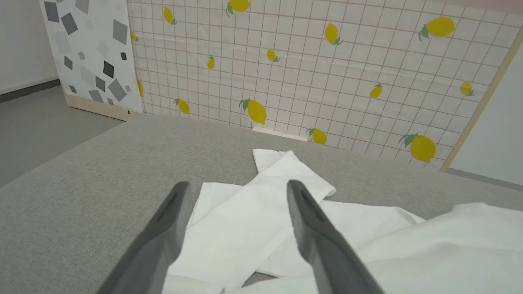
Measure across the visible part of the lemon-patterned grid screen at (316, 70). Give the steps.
Physical size ≈ 120.7 cm
Opposite edges: (133, 48), (486, 91)
Size in the image = sqrt((486 - 133)^2 + (91 - 48)^2) = 356 px
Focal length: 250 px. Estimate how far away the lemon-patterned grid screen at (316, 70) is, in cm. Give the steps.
Depth = focal length * physical size / size in the image = 250 * 120.7 / 356 = 84.8 cm
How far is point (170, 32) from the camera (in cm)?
92.7
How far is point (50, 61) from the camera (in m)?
1.564
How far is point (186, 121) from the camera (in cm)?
48.3
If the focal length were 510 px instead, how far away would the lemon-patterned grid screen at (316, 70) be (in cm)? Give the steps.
Depth = focal length * physical size / size in the image = 510 * 120.7 / 356 = 172.9 cm
